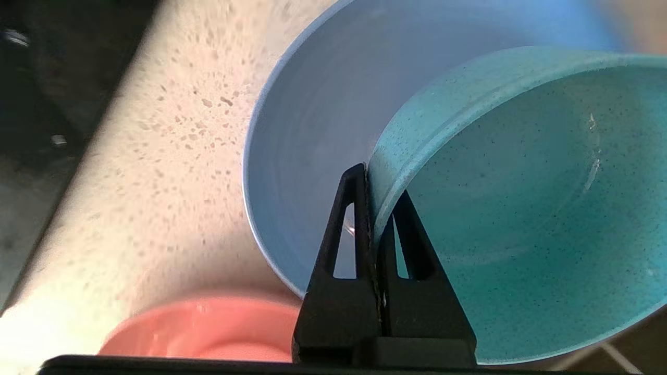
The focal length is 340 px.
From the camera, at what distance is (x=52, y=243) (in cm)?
18.8

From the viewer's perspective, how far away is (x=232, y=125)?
163mm

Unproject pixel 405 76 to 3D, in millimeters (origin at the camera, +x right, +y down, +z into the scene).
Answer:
(34, -58, 164)

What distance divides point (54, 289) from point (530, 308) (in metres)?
0.261

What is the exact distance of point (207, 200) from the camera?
18.0 centimetres

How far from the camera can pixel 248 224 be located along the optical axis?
0.189 m

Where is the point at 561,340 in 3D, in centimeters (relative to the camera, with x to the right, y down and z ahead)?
(9.0, 5.8, 13.5)

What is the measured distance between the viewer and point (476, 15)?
0.154 meters

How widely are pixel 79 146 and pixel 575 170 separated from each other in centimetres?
22.9

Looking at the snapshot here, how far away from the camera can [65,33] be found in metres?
0.137

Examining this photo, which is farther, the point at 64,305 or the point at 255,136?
the point at 64,305

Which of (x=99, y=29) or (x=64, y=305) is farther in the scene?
(x=64, y=305)

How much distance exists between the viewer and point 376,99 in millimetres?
167

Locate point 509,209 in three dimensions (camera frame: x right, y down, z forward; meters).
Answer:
(0.085, 0.007, 0.165)

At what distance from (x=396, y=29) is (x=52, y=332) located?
278mm

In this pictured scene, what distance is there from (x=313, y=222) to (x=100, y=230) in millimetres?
116

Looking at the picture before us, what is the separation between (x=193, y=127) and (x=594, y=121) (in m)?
0.172

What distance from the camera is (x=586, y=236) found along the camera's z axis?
0.148 metres

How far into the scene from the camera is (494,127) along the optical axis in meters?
0.146

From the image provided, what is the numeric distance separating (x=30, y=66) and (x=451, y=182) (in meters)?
0.191
